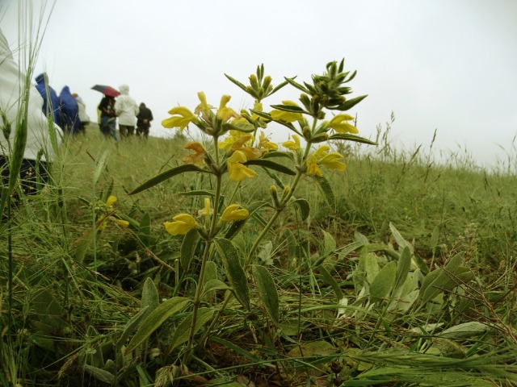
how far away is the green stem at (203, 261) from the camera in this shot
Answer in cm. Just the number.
64.8
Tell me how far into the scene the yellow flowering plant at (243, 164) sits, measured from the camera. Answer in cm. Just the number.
66.7
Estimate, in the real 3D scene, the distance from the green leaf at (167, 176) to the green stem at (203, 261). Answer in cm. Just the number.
12.3
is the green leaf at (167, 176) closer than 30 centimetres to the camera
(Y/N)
N
